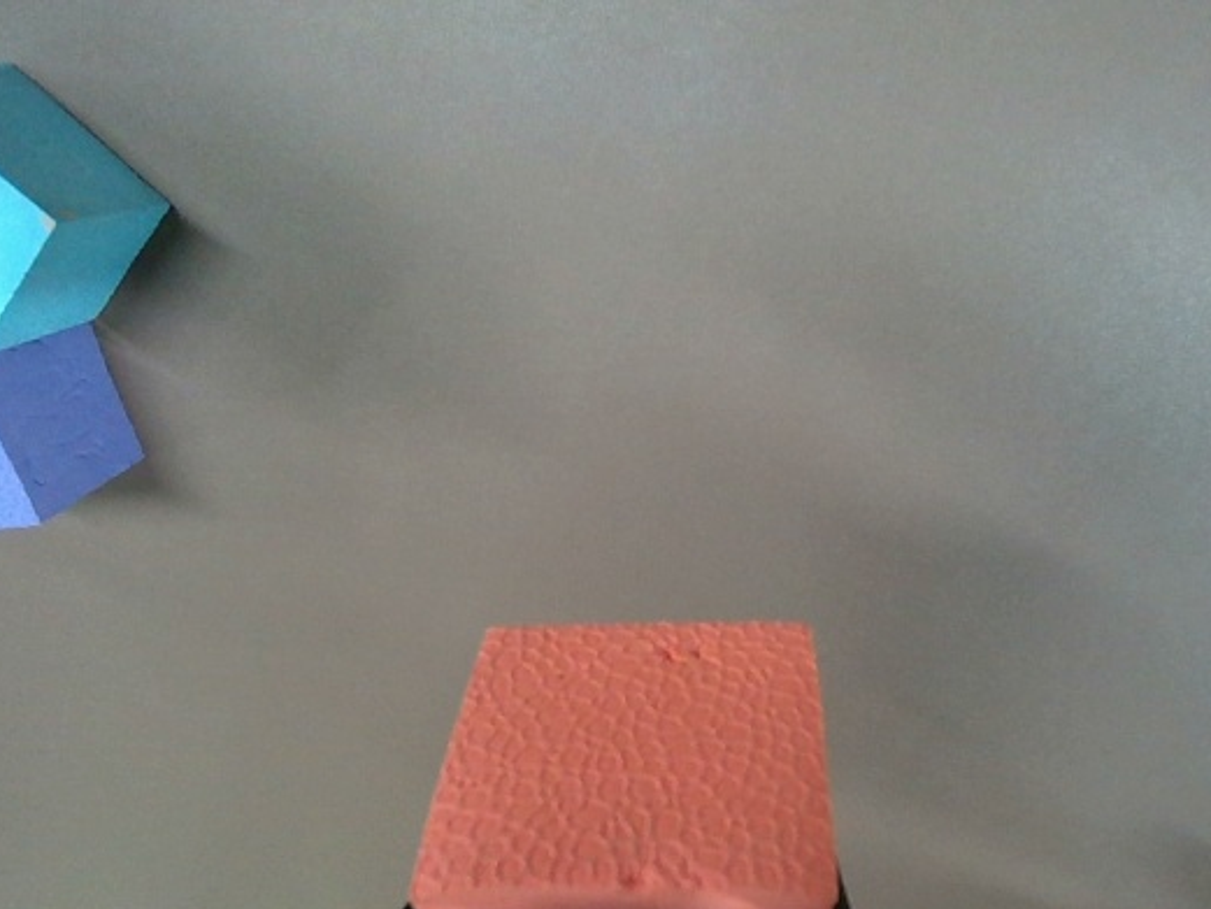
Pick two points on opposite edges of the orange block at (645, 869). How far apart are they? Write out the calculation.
Actual size ≈ 5.7 cm
Edges: (417, 869), (835, 869)
Size in pixels = 835 − 417 = 418 px
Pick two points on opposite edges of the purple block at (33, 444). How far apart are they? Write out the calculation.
Actual size ≈ 5.8 cm
Edges: (11, 349), (50, 517)
Size in pixels = √((50 − 11)² + (517 − 349)²) = 172 px
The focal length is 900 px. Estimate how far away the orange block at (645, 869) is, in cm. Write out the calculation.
Depth = focal length × actual size / size in pixels = 900 × 5.7 / 418 = 12.3 cm
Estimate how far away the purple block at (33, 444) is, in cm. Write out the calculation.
Depth = focal length × actual size / size in pixels = 900 × 5.8 / 172 = 30.3 cm
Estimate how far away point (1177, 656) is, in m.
0.381
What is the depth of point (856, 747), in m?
0.413
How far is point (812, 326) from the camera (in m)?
0.325
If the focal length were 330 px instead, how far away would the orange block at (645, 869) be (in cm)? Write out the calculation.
Depth = focal length × actual size / size in pixels = 330 × 5.7 / 418 = 4.5 cm
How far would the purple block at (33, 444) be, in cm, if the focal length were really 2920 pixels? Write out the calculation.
Depth = focal length × actual size / size in pixels = 2920 × 5.8 / 172 = 98.5 cm
